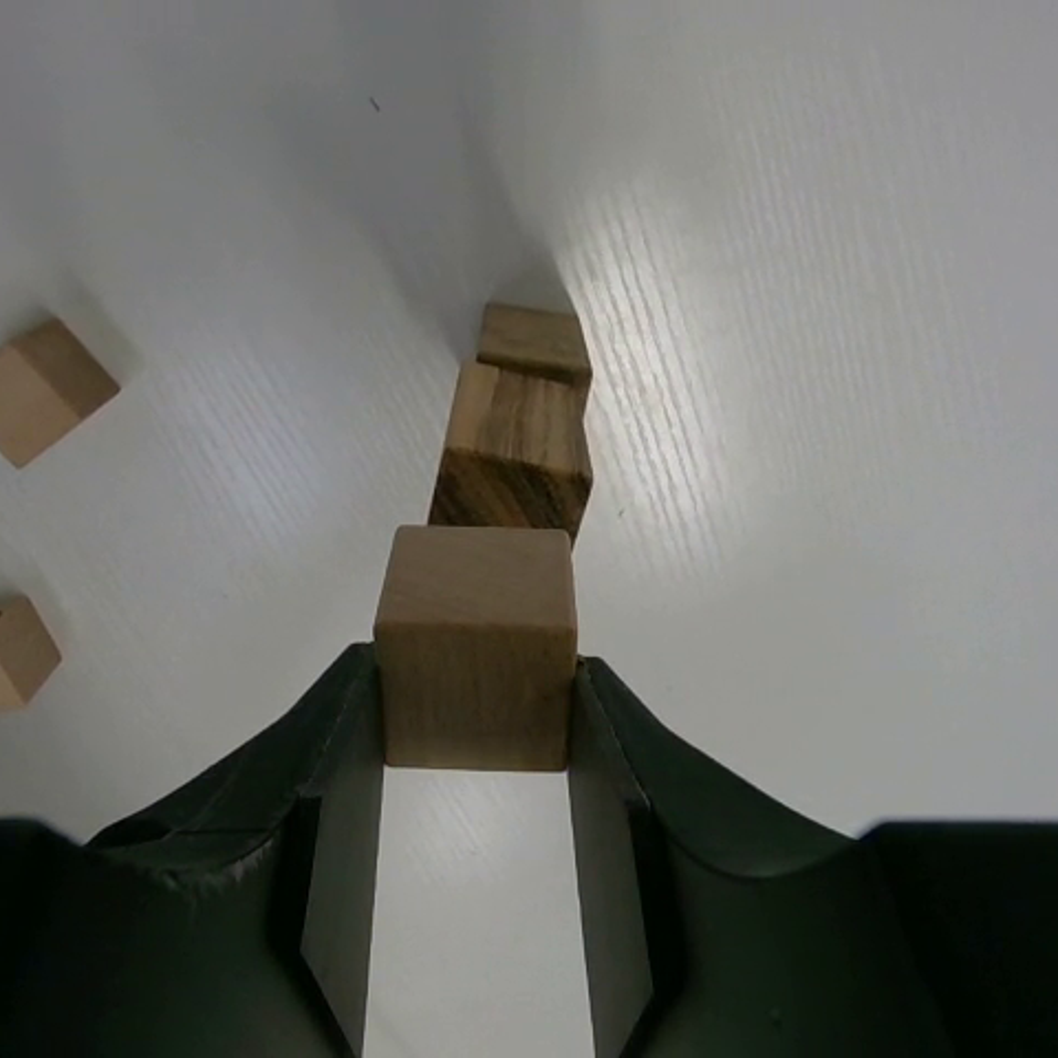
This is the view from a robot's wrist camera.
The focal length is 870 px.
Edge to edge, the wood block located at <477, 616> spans 30 millimetres.
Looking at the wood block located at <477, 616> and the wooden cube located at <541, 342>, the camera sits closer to the wood block.
